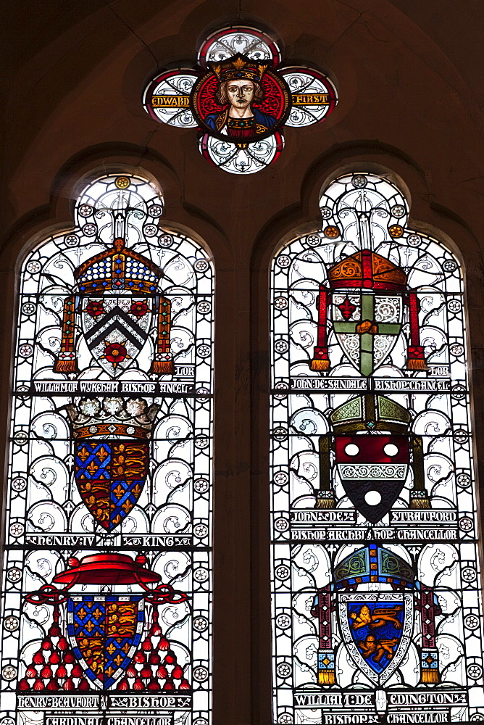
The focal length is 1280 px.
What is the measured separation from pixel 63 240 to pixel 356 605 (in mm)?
2719

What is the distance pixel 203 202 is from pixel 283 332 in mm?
915

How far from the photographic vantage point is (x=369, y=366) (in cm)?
724

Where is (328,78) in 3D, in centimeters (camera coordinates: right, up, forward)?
(54, 177, 798)

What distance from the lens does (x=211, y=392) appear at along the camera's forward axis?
715 centimetres

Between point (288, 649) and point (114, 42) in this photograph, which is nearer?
point (288, 649)

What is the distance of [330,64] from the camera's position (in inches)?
313

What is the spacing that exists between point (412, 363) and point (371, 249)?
77 centimetres

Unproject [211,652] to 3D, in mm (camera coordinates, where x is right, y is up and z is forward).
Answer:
(-154, -1483, 6535)

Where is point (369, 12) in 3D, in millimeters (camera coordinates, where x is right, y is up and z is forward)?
(793, 2180, 7977)

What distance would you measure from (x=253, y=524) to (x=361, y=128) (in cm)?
252

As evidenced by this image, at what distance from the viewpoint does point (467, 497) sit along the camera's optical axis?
22.8ft

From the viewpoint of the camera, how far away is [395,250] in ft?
24.8

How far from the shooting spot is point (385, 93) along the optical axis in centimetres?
780

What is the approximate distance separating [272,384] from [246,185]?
124 cm

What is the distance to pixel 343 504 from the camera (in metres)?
6.90

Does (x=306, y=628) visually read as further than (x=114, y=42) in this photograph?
No

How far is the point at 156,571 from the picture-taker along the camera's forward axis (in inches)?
266

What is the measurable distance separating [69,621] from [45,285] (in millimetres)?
1966

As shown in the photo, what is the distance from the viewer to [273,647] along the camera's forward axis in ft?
21.6
